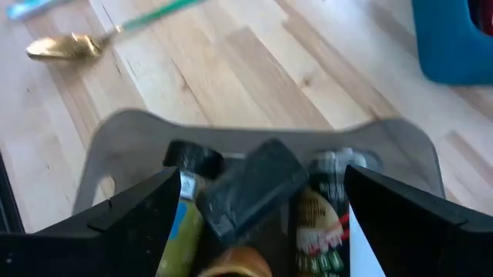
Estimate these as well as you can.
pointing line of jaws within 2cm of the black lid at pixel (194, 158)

Nope

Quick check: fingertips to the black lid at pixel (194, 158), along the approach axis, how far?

Roughly 6.0cm

